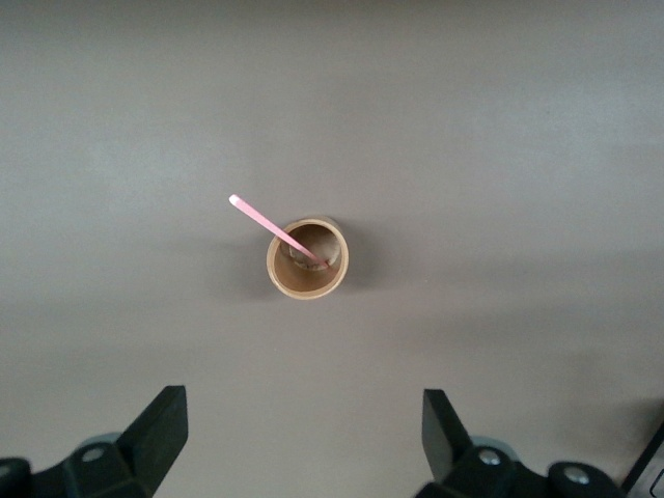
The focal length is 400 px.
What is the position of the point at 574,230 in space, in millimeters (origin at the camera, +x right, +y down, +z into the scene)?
(312, -26, 520)

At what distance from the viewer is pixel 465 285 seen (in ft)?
1.742

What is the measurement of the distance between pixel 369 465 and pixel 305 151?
0.444 metres

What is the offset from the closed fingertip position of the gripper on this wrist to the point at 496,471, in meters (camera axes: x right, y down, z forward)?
(0.051, -0.005, -0.066)

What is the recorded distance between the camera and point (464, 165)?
509mm

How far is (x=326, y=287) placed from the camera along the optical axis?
1.327 feet

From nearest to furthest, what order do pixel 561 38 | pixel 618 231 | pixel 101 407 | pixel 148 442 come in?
pixel 148 442
pixel 561 38
pixel 618 231
pixel 101 407

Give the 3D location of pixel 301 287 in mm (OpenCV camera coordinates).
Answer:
(-35, 40, 428)

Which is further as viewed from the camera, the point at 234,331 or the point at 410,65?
the point at 234,331

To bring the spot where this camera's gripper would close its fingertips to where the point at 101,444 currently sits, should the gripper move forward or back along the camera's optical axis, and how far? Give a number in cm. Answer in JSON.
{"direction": "back", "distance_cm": 5.4}

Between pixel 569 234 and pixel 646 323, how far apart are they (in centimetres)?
16.6

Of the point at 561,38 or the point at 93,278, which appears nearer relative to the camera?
the point at 561,38

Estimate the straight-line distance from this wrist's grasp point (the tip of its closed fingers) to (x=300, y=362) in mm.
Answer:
396

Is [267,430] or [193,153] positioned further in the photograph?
[267,430]

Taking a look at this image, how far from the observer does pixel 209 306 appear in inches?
21.14

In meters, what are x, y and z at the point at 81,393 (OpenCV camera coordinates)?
(-0.354, 0.200, 0.556)

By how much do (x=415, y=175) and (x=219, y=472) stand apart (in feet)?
1.633

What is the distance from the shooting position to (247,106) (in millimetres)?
500

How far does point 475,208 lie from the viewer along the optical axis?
51.6 centimetres

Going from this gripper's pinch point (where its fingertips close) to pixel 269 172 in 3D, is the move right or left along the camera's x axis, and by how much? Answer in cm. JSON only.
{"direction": "left", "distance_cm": 7.3}

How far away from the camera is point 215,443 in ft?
1.857

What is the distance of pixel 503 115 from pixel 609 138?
0.139 metres

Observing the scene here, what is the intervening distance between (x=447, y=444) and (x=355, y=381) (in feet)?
1.488

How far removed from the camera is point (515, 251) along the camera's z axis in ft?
1.719

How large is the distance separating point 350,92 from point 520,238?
287 mm

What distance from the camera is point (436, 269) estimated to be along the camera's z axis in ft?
1.733

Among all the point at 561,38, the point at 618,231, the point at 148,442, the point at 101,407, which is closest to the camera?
the point at 148,442
